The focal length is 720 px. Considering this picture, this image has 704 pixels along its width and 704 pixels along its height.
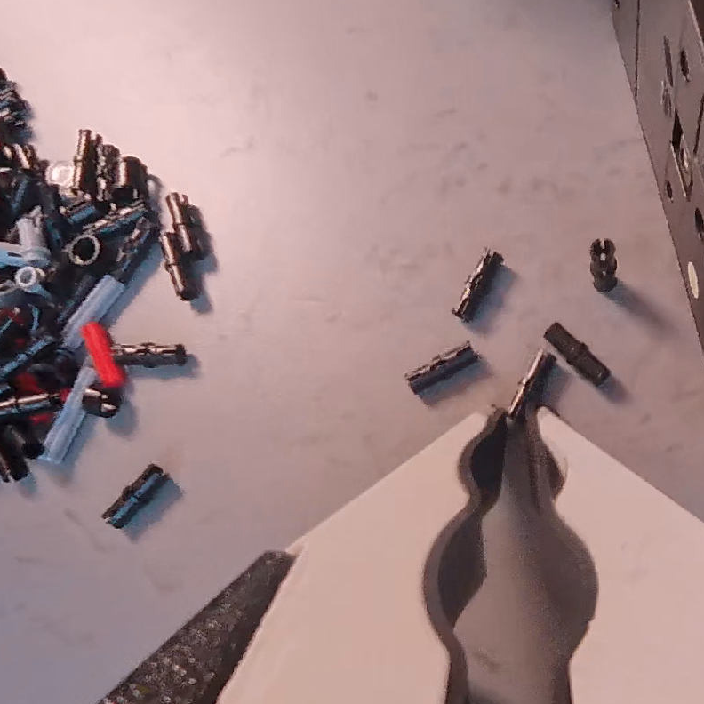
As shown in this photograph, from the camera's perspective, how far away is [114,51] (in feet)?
0.73

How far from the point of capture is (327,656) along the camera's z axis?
0.258ft

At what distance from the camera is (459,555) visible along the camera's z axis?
0.318 feet

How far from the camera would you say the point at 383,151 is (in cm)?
18.5

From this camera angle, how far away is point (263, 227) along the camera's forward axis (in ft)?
0.62

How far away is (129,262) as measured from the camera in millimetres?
194
